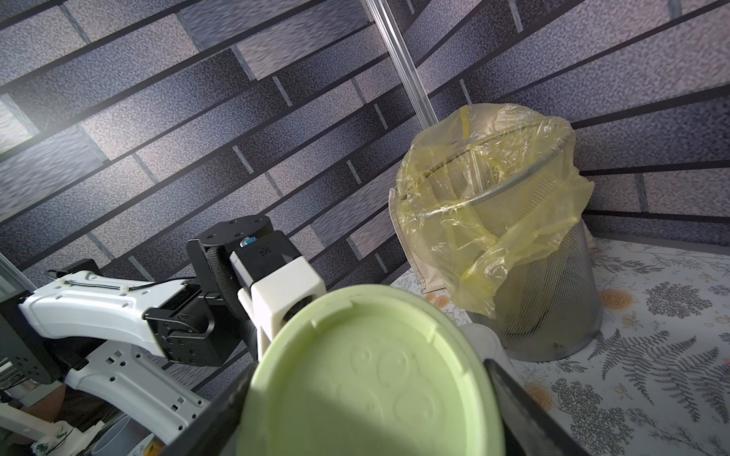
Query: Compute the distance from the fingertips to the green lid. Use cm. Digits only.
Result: 1.3
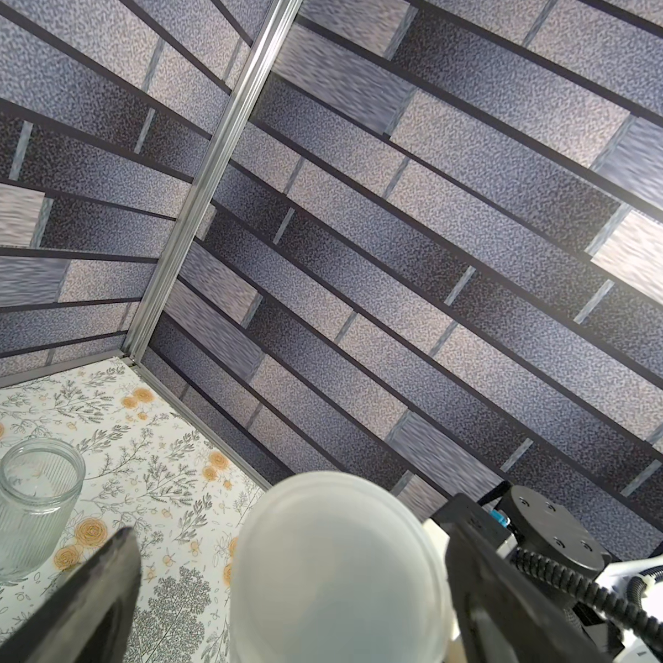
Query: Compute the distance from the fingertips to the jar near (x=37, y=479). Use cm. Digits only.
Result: 37.6
